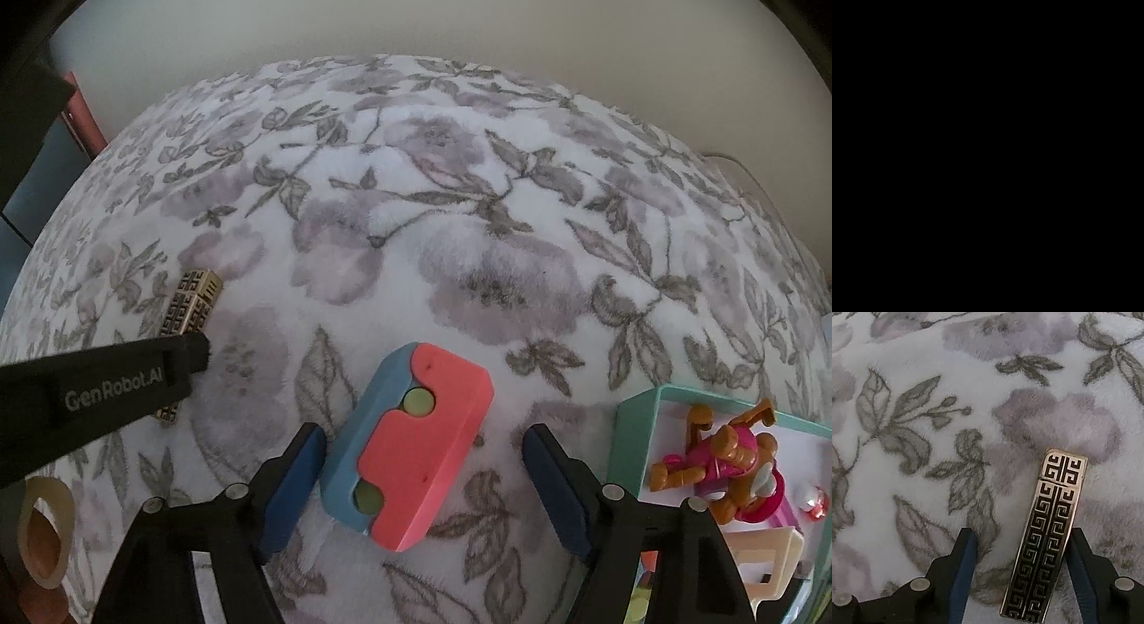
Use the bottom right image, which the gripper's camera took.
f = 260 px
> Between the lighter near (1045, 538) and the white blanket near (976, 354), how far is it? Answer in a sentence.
I get 10.9 centimeters.
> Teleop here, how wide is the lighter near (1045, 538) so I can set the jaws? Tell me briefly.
Best guess: 2.0 centimeters.
